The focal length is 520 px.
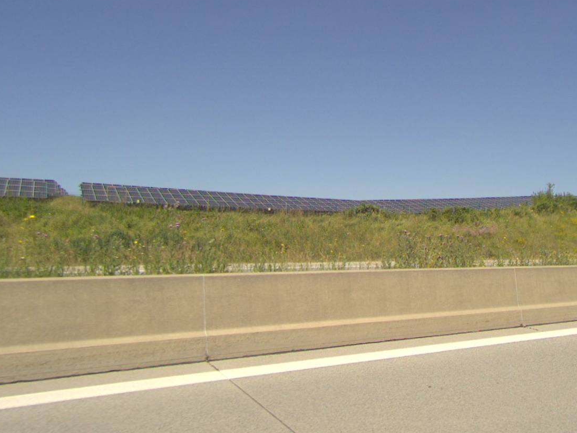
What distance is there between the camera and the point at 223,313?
236 inches

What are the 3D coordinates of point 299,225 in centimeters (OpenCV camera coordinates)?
(78, 59, 3462)

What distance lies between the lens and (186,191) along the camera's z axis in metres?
56.9

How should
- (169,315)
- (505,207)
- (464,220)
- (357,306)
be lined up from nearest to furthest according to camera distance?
(169,315)
(357,306)
(464,220)
(505,207)

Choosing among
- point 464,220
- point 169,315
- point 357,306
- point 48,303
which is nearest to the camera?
point 48,303

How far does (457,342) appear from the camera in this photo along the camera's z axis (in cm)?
649

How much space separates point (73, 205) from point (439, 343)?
91.6 ft

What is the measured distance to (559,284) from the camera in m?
8.50

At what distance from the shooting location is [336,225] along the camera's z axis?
117 ft

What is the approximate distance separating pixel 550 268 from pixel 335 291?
4283 mm

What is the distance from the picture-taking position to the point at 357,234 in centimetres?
3562

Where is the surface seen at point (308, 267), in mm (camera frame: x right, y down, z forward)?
(287, 686, 7244)

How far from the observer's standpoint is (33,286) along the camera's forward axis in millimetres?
5233

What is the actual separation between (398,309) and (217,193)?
5234 centimetres

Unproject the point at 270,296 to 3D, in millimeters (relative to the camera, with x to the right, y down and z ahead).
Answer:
(-207, 917, 6251)

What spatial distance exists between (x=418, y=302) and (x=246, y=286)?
2.55 m

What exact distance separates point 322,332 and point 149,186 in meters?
52.2

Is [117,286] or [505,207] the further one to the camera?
[505,207]

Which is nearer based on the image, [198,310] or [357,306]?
[198,310]

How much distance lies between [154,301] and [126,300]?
10.9 inches

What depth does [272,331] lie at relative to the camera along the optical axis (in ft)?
20.2

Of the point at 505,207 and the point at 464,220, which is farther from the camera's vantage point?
the point at 505,207

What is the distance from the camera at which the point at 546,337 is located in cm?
686
